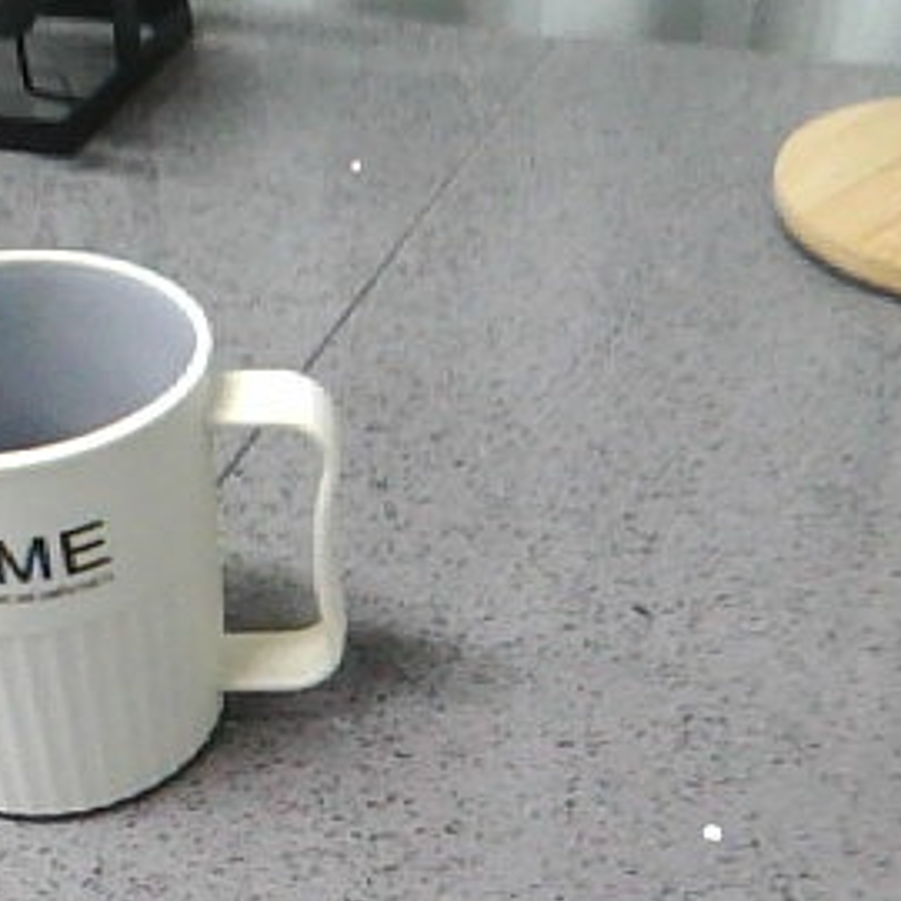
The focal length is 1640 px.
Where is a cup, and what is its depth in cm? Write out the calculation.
Pixel: (8, 415)
Endpoints: (5, 252), (182, 763)
Size in pixels = √((182 - 5)² + (763 - 252)²) = 541 px
Real size ≈ 11.5 cm
Distance from the camera = focal length · real size / size in pixels = 1640 · 11.5 / 541 = 34.9 cm
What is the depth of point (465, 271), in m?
0.54
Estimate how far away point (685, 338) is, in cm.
50.1
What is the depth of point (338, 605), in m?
0.36
